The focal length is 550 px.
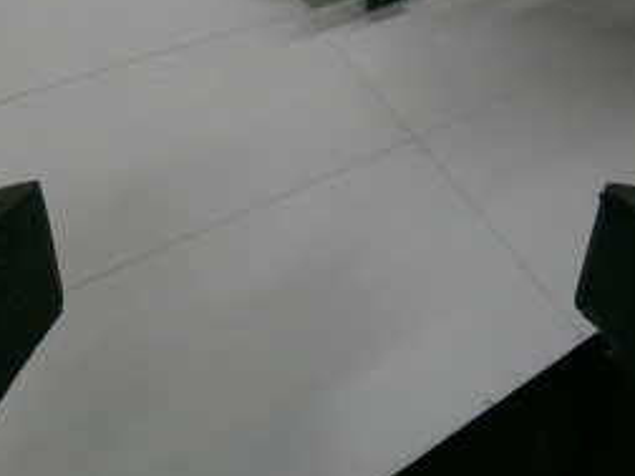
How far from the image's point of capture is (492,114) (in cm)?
26.6

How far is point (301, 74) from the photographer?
0.842ft

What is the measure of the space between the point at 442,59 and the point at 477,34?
0.032m

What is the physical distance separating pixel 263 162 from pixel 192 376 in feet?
0.307

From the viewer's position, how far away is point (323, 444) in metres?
0.174

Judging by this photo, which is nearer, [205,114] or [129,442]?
[129,442]

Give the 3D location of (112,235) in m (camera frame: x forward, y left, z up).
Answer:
(0.196, 0.076, 0.001)

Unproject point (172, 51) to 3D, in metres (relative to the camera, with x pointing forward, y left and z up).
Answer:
(0.249, 0.067, 0.086)

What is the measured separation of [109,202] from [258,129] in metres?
0.070

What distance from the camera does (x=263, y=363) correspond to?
0.183 meters

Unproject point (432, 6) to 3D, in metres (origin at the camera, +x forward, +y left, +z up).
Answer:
(0.300, -0.061, 0.124)

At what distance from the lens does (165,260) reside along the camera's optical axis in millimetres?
195

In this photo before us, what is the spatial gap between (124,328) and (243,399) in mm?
46

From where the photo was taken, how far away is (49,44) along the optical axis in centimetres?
23.8

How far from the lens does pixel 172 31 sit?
0.841 ft

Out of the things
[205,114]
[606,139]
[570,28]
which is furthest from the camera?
[570,28]

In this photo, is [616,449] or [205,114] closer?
[616,449]

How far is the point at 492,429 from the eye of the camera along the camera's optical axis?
0.613 feet

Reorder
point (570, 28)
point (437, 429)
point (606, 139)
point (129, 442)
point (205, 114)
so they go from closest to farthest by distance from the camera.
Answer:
point (129, 442) → point (437, 429) → point (205, 114) → point (606, 139) → point (570, 28)

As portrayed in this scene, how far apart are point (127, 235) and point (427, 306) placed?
11.4 cm

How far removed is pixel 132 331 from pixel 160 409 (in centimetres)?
2.8

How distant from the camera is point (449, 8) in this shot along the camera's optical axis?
302mm

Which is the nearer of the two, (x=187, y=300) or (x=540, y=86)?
(x=187, y=300)
